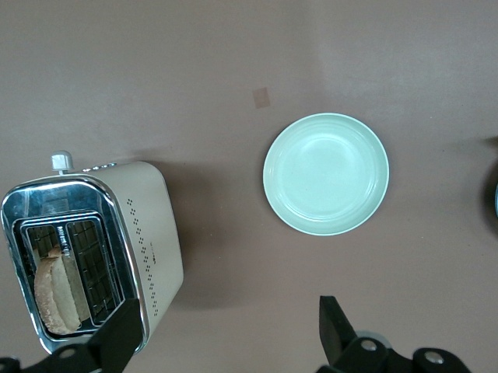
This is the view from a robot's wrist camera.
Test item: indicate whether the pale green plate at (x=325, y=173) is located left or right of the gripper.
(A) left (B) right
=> (B)
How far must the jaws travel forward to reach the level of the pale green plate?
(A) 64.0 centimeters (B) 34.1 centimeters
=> (B)
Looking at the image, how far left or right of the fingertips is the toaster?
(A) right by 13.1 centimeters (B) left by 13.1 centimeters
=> (B)
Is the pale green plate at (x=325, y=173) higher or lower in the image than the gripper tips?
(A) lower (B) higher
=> (B)
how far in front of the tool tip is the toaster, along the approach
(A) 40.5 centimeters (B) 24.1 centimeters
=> (B)
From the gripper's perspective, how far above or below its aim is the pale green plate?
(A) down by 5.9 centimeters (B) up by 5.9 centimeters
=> (B)
